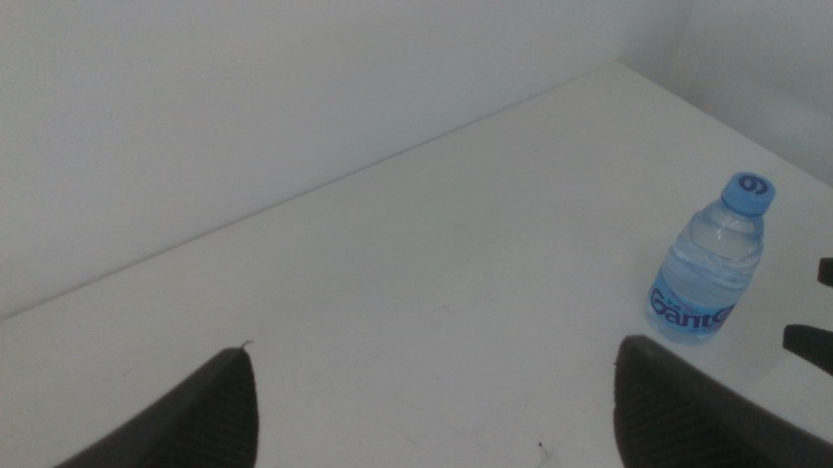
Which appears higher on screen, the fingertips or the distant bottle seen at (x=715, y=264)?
The distant bottle seen at (x=715, y=264).
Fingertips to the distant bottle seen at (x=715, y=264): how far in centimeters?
About 38.4 centimeters.
